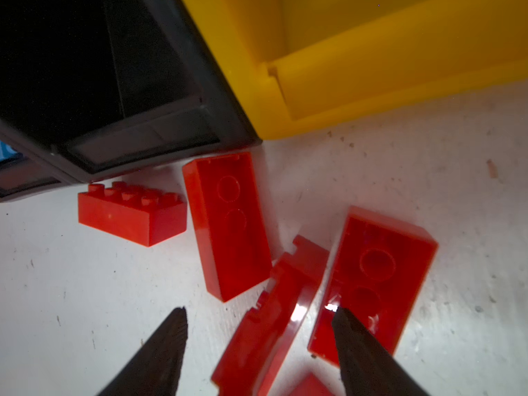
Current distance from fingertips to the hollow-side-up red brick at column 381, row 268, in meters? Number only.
0.053

